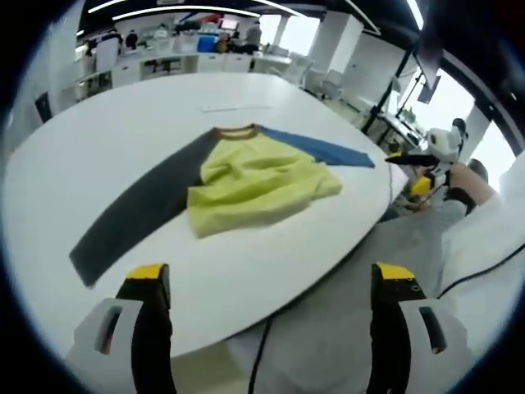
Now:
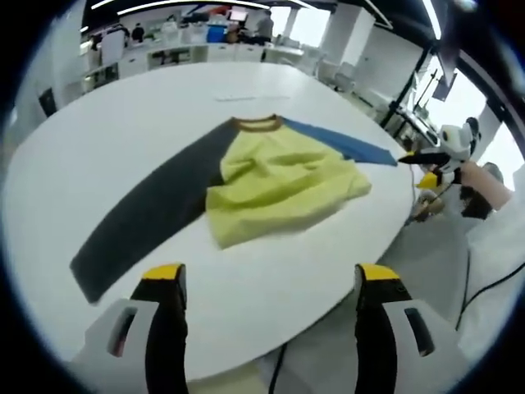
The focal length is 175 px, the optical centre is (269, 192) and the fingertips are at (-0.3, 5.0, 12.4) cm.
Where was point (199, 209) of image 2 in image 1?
[181, 206]
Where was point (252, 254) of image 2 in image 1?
[226, 243]
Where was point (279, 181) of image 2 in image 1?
[251, 182]
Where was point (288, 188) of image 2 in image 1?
[258, 188]
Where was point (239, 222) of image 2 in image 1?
[214, 216]
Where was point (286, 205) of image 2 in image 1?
[257, 202]
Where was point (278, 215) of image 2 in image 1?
[248, 210]
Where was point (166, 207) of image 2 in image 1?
[154, 204]
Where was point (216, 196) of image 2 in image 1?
[196, 195]
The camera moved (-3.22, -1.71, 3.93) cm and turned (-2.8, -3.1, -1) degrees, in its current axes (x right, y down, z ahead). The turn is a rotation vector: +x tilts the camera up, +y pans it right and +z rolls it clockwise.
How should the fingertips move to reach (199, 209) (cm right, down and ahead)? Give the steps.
In image 1: (181, 206)
Lens distortion: small
Corrected for the turn = (181, 206) rotated by (2.8, 3.1, 1) degrees = (193, 196)
Disparity in y = 196 - 209 = -13 px
Pixels from centre = 196 - 192 = 4 px
Depth = (focal length · move down - pixels from centre · move ahead) / disparity = (175 · (-1.71) - 4 · 3.93) / (-13) = (-299.25 - 15.72) / (-13) = -314.97 / (-13) = 24.2 cm
Right of the camera ≈ -10.3 cm
Down from the camera ≈ 2.5 cm
Offset = (right, down, depth) - fingertips = (-10.3, 2.5, 24.2) - (-0.3, 5.0, 12.4) = (-10.0, -2.5, 11.8) cm
Is that point where the fingertips would close? no
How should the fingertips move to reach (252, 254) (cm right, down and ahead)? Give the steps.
In image 1: (226, 243)
Lens distortion: small
Corrected for the turn = (226, 243) rotated by (2.8, 3.1, 1) degrees = (236, 233)
Disparity in y = 233 - 254 = -21 px
Pixels from centre = 233 - 192 = 41 px
Depth = (focal length · move down - pixels from centre · move ahead) / disparity = (175 · (-1.71) - 41 · 3.93) / (-21) = (-299.25 - 161.13) / (-21) = -460.38 / (-21) = 21.9 cm
Right of the camera ≈ -2.3 cm
Down from the camera ≈ 8.1 cm
Offset = (right, down, depth) - fingertips = (-2.3, 8.1, 21.9) - (-0.3, 5.0, 12.4) = (-2.0, 3.1, 9.5) cm
Is that point where the fingertips would close? no
